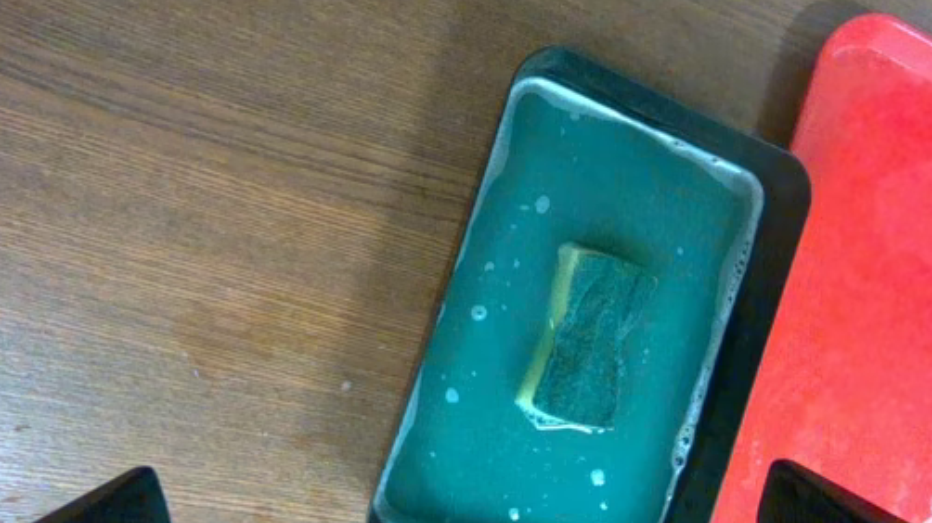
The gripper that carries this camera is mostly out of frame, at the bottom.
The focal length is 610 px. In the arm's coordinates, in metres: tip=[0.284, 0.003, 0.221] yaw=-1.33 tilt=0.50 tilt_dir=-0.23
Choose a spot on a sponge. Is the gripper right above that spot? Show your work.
Sponge: at (604, 286)
Spot straight below the gripper: (359, 340)
Gap right in the image ~ 0.129 m
Gap up in the image ~ 0.030 m
Image right, in the arm's axes = (cos(yaw), sin(yaw)) = (cos(-1.33), sin(-1.33)) = (0.238, -0.971)
Image up, in the arm's axes = (-sin(yaw), cos(yaw)) = (0.971, 0.238)
Move = gap right * image right + gap up * image up = 0.129 * (0.238, -0.971) + 0.030 * (0.971, 0.238) = (0.060, -0.118) m
Goal = tip + move = (0.284, 0.003) + (0.060, -0.118) = (0.344, -0.115) m
Length of the move = sqrt(0.060**2 + (-0.118)**2) = 0.132 m
Lined up (within 0.02 m)? 0.132 >= 0.02, so no
